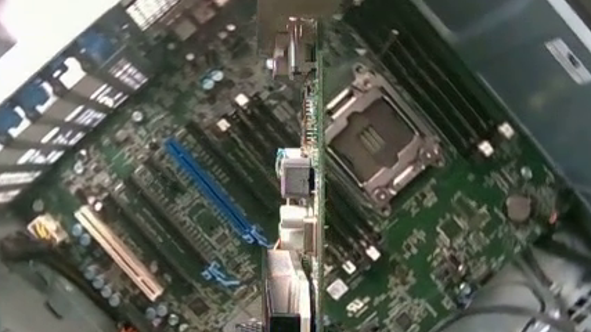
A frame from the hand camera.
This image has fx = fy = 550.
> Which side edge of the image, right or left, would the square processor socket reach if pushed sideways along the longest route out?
Left.
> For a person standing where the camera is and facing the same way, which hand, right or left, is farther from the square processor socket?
Left.
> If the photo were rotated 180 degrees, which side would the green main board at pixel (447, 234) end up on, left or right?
Left.
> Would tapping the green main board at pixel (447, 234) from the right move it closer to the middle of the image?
Yes.
